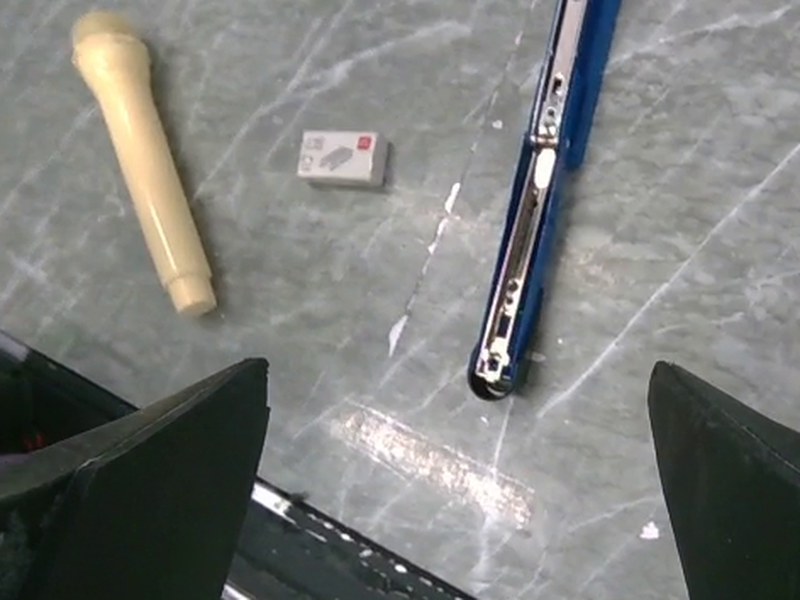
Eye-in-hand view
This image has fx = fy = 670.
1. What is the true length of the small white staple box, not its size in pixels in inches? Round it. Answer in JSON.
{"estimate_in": 2}
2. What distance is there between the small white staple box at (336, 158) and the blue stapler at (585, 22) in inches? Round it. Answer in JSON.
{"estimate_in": 7}
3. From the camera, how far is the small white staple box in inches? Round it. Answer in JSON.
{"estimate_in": 16}
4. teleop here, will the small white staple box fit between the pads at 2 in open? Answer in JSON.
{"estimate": true}
